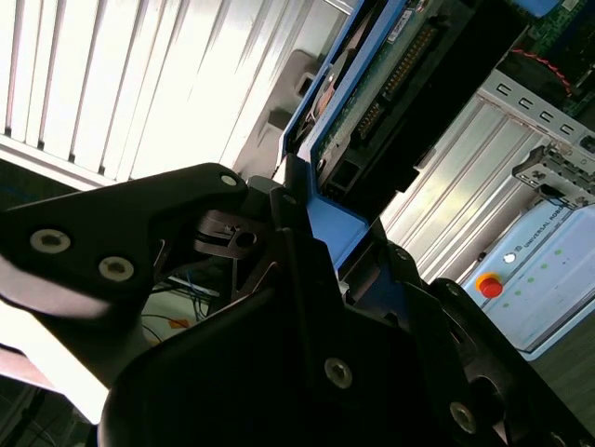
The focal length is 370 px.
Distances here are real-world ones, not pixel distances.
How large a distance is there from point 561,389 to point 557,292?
215.8cm

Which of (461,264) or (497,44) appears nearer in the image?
(497,44)

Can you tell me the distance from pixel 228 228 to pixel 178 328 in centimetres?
166.0

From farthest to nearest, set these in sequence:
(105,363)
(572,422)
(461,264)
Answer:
(461,264) → (572,422) → (105,363)

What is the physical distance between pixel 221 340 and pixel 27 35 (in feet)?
1.651

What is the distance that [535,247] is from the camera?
1.685 feet

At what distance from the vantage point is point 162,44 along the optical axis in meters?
0.413

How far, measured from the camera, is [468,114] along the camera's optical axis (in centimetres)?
45.2

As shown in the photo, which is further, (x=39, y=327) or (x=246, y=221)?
(x=246, y=221)

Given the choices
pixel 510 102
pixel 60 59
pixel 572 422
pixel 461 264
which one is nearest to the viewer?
pixel 572 422

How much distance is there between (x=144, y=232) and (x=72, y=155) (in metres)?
0.498

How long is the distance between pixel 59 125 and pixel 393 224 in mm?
468

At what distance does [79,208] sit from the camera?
77 millimetres

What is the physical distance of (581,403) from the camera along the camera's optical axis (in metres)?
2.219

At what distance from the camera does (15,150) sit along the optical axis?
482mm

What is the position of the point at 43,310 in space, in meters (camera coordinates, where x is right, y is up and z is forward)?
(-0.045, -0.016, 0.065)

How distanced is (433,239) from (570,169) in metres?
0.220

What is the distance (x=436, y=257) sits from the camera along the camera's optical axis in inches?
22.35

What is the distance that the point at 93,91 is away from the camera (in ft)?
1.447

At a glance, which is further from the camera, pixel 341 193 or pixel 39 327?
pixel 341 193

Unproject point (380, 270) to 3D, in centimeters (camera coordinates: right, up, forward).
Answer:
(2.7, -1.6, 12.0)

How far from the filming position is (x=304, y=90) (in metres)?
0.406

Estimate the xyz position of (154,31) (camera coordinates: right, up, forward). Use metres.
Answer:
(-0.158, 0.211, 0.406)
